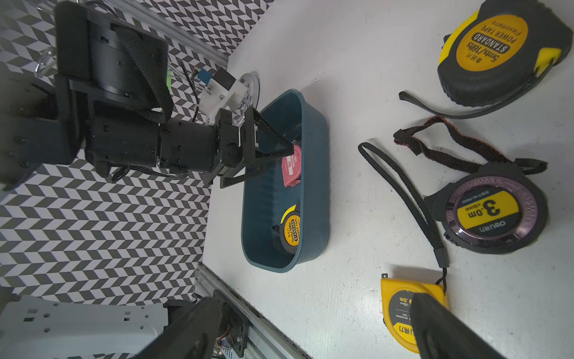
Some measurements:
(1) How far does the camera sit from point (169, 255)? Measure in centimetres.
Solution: It's about 64.5 centimetres away.
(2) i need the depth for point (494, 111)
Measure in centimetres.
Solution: The depth is 15.9 centimetres.
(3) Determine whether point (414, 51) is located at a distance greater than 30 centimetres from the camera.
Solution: no
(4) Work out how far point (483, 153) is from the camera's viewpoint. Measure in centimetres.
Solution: Depth: 16.8 centimetres.
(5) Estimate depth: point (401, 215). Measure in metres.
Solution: Looks like 0.212 metres.
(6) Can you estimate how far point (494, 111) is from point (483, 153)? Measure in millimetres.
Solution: Looks like 31 millimetres.
